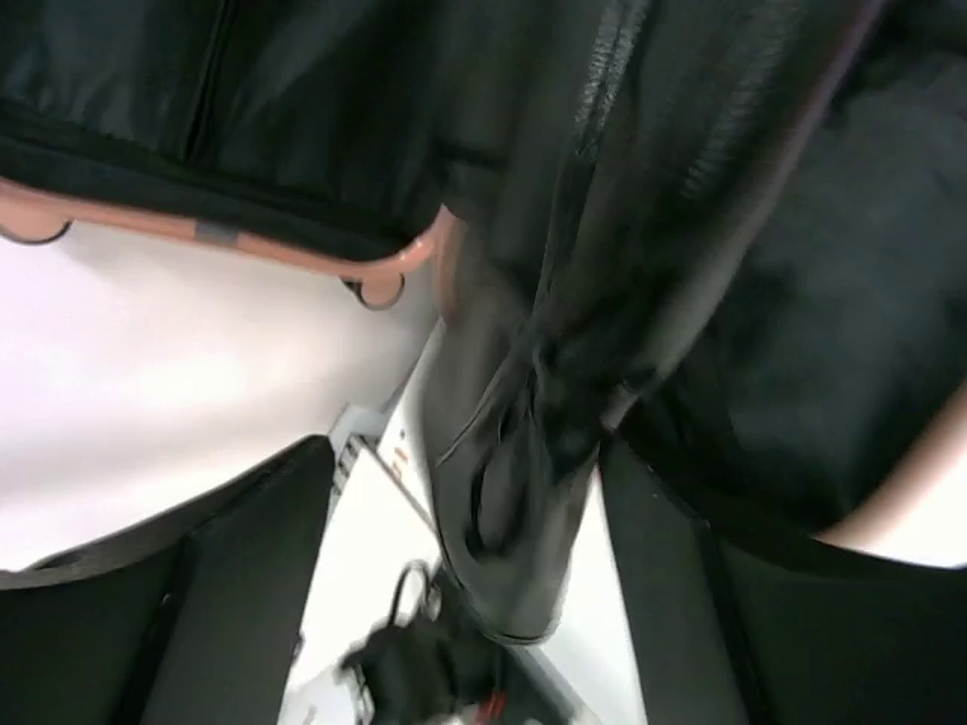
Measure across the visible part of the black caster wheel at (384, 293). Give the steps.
Real span ≈ 5.1 cm
Edge pixels: (353, 296), (402, 292)
Span in the image = √((402 − 353)² + (296 − 292)²) = 49 px
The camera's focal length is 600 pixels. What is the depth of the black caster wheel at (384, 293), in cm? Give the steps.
Distance from the camera = focal length × real span ÷ span in the image = 600 × 5.1 ÷ 49 = 62.4 cm
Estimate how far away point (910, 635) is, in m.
0.046
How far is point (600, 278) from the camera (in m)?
0.123
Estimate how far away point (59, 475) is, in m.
0.583
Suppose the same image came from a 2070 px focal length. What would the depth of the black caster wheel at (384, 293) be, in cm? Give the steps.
Distance from the camera = focal length × real span ÷ span in the image = 2070 × 5.1 ÷ 49 = 215.4 cm
